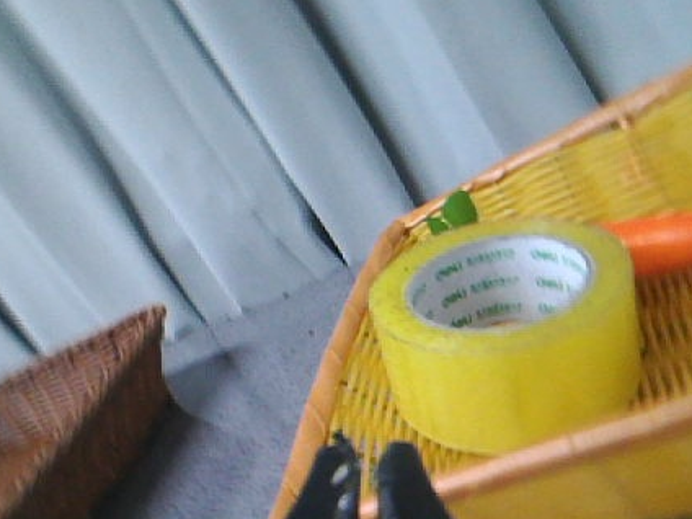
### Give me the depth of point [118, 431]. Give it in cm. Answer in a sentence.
Point [118, 431] is at a depth of 51.5 cm.

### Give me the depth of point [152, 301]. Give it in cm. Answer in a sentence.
Point [152, 301] is at a depth of 74.7 cm.

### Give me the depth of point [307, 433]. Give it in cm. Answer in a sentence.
Point [307, 433] is at a depth of 31.6 cm.

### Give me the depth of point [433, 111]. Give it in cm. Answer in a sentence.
Point [433, 111] is at a depth of 62.3 cm.

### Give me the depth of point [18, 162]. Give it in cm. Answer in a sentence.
Point [18, 162] is at a depth of 70.5 cm.

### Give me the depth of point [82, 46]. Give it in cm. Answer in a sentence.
Point [82, 46] is at a depth of 62.8 cm.

